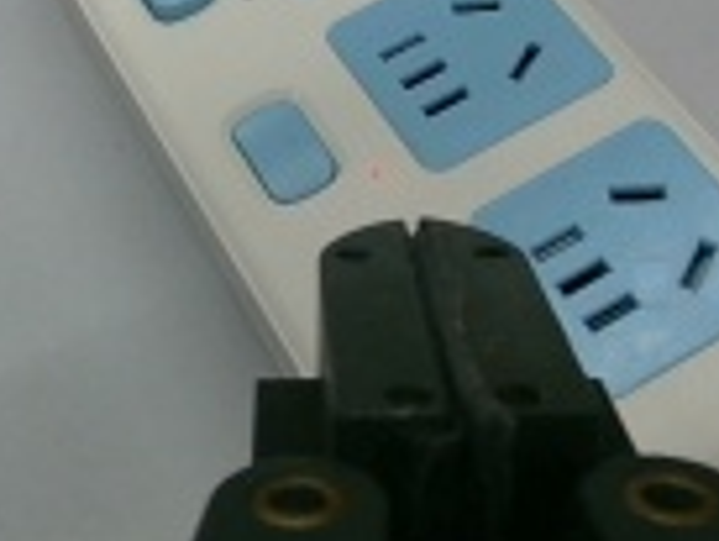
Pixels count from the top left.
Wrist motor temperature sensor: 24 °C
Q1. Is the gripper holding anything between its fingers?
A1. No, the gripper's fingers are closed together with nothing visible between them.

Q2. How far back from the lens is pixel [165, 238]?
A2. Roughly 8.0 inches from the viewpoint.

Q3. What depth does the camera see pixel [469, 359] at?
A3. 3.5 inches, roughly.

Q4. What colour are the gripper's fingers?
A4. The gripper's fingers are black.

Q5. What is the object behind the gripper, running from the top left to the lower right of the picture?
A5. It is a power strip with several sockets.

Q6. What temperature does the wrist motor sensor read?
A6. The wrist motor temperature sensor reads 24 °C.

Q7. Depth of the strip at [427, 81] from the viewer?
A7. Roughly 7.1 inches.

